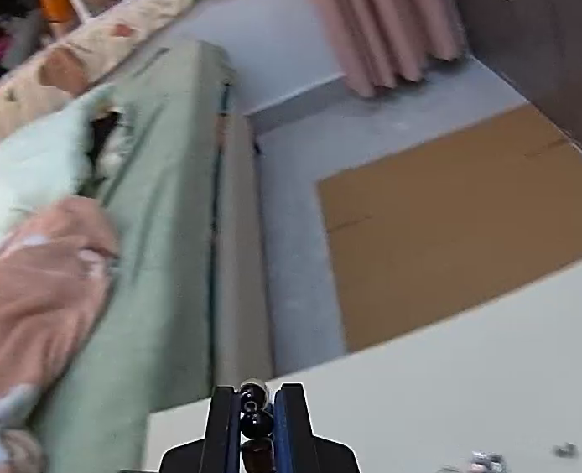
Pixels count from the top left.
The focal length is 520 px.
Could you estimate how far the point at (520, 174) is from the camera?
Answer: 1136 mm
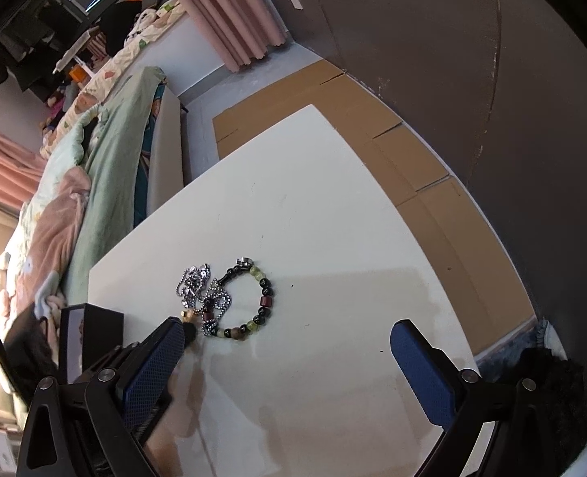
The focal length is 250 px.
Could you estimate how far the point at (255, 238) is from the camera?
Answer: 212 mm
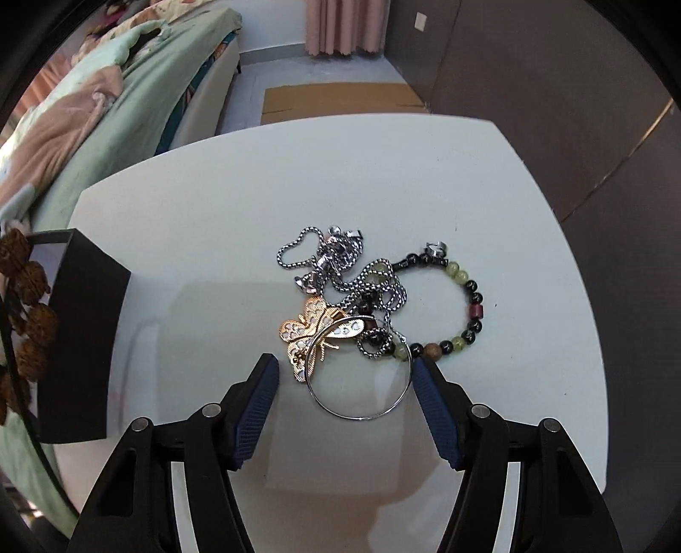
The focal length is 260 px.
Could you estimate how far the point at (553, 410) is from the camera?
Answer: 110 mm
